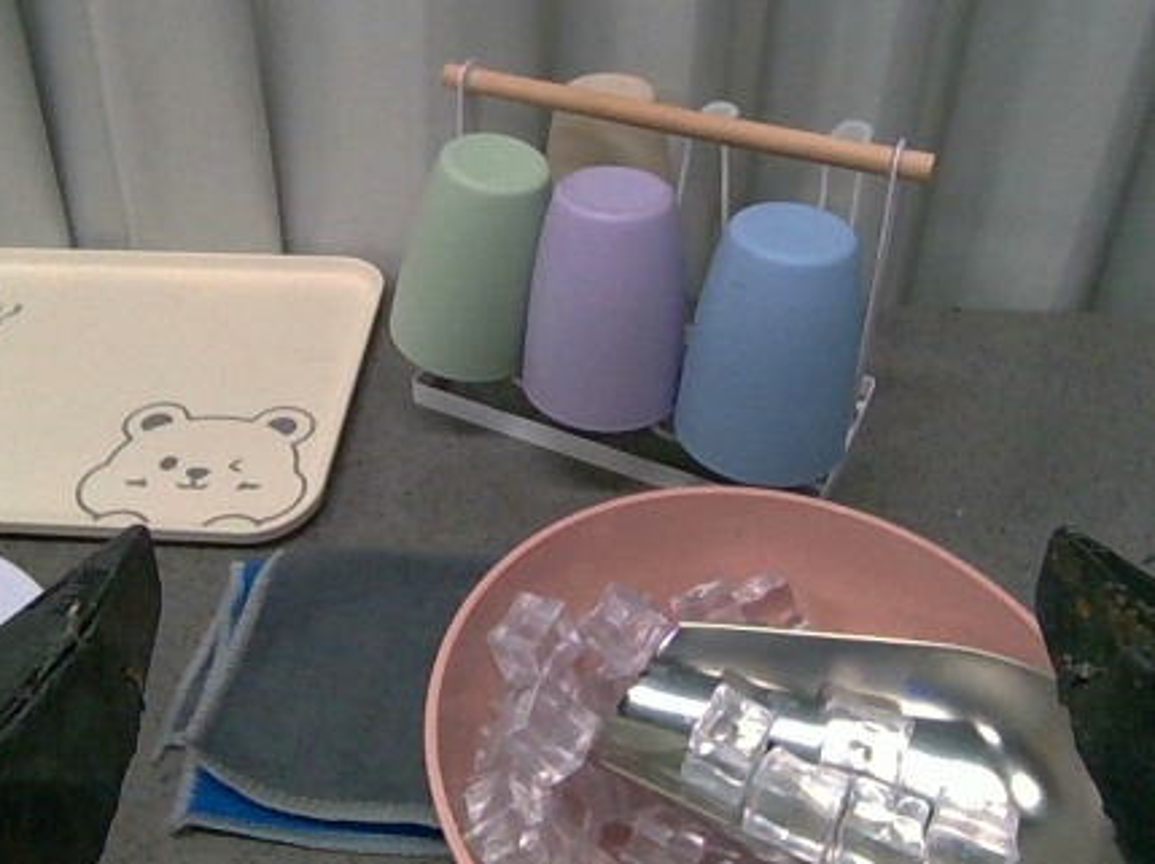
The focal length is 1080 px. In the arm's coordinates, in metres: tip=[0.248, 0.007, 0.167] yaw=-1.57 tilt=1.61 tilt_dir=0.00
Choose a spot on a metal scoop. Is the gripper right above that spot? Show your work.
Metal scoop: pixel (892, 760)
Going straight down, the gripper lands: below the picture
Gap right in the picture ≈ 0.103 m
Gap up in the picture ≈ 0.135 m
Picture right, in the arm's axes = (cos(yaw), sin(yaw)) = (cos(-1.57), sin(-1.57)) = (0.001, -1.000)
Picture up, in the arm's axes = (-sin(yaw), cos(yaw)) = (1.000, 0.001)
Move = gap right * picture right + gap up * picture up = 0.103 * (0.001, -1.000) + 0.135 * (1.000, 0.001) = (0.135, -0.103) m
Target = tip + move = (0.248, 0.007) + (0.135, -0.103) = (0.383, -0.096) m
Distance to move = sqrt(0.135^2 + (-0.103)^2) = 0.170 m
Lined up (within 0.02 m)? 0.170 >= 0.02, so no
